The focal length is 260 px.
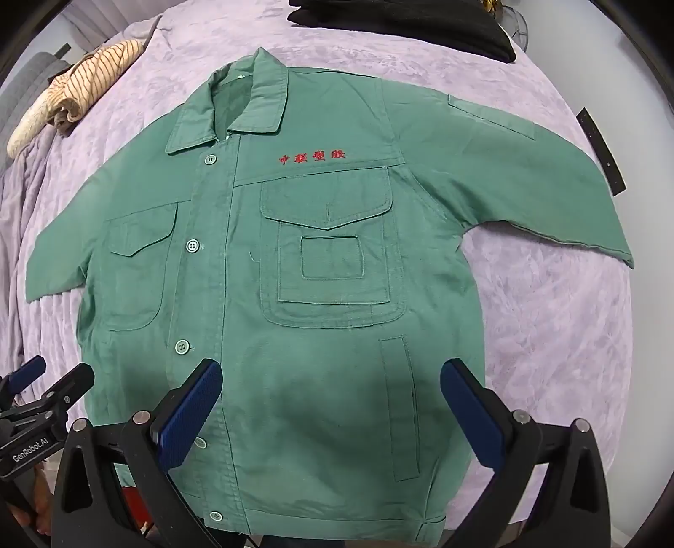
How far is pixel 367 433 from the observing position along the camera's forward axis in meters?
0.208

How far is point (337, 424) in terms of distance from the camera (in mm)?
213

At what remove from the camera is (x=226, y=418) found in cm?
22.2

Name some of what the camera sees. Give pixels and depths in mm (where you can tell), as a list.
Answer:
- button placket (210, 295): 246 mm
- sleeve (547, 202)

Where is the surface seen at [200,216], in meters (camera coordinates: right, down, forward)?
(-0.143, -0.080, 0.263)

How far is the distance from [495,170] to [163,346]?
0.429 meters

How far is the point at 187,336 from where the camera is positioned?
0.787 feet

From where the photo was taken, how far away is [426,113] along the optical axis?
0.249m

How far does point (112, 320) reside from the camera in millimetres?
254

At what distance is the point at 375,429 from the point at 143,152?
48.3cm

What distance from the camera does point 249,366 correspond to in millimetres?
229

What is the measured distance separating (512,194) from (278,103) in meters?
0.307

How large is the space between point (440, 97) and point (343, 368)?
0.351 meters

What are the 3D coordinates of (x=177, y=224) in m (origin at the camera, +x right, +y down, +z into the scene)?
(-0.176, -0.074, 0.266)

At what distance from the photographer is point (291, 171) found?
257 millimetres
